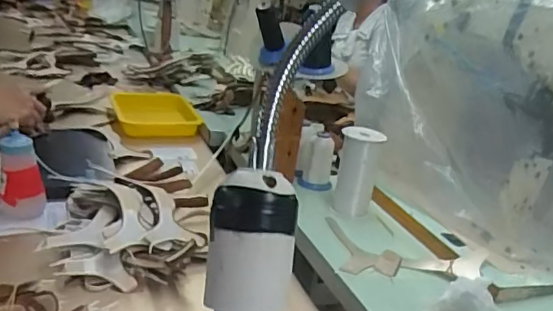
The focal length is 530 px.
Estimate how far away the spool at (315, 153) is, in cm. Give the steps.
Opposite edges: (321, 124), (311, 189)
True size: about 13.5 cm
Size in the image = sqrt((321 - 311)^2 + (189 - 124)^2) = 66 px
Distance = focal length * true size / size in the image = 530 * 13.5 / 66 = 108.4 cm
